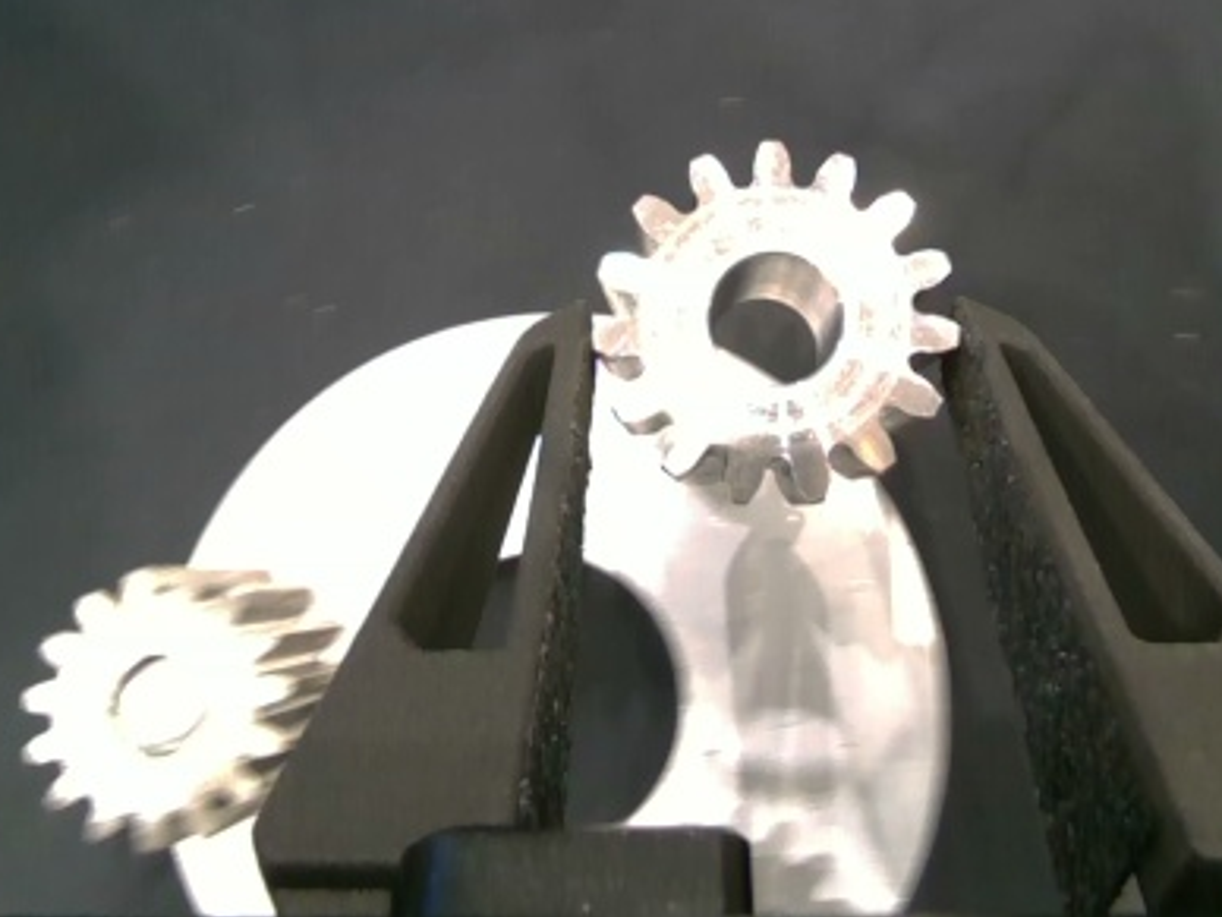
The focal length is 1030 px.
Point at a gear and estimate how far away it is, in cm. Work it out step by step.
Pixel: (779, 244)
Endpoints: (596, 322), (952, 322)
Size in the image = 952 - 596 = 356 px
Physical size ≈ 4.0 cm
Distance = focal length × physical size / size in the image = 1030 × 4.0 / 356 = 11.6 cm
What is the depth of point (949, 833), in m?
0.173
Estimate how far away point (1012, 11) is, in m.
0.200
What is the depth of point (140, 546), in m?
0.194
